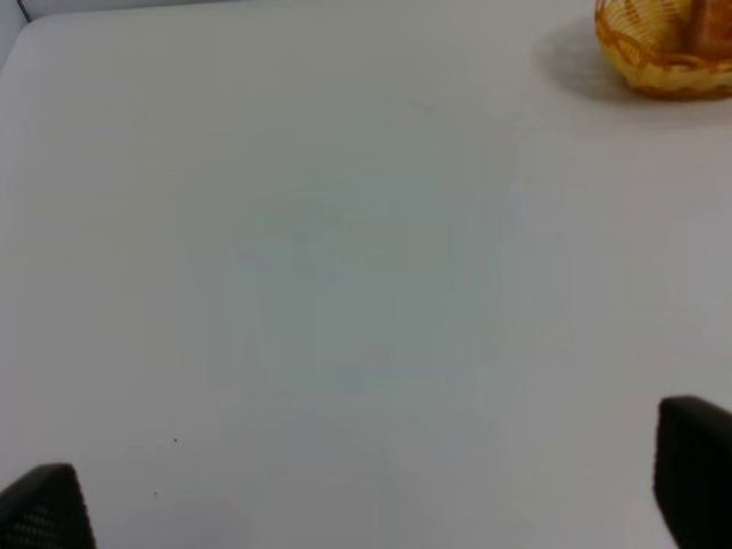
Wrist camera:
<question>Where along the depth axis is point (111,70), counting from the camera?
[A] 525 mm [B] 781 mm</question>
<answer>[A]</answer>
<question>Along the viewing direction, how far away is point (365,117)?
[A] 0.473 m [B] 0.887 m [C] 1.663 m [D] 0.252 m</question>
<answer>[A]</answer>
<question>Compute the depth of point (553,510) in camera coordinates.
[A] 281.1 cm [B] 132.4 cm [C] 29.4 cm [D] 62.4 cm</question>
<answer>[C]</answer>
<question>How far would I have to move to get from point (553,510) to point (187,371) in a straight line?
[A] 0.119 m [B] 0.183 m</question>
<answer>[B]</answer>
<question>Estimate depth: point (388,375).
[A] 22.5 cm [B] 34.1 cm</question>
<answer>[B]</answer>
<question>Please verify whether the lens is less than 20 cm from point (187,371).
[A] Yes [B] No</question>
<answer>[B]</answer>
